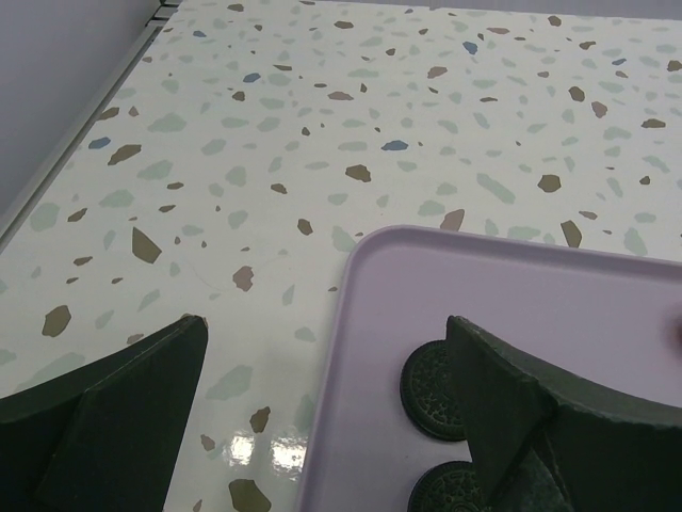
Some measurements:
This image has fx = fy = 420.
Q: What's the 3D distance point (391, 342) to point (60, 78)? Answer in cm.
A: Approximately 34.8 cm
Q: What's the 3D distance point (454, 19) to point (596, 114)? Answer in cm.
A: Approximately 17.3 cm
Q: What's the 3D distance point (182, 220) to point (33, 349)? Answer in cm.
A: Approximately 10.6 cm
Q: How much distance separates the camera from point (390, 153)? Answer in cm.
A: Approximately 29.9 cm
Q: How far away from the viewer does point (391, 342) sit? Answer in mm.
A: Approximately 215 mm
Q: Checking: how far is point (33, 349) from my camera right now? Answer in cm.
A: Approximately 21.7 cm
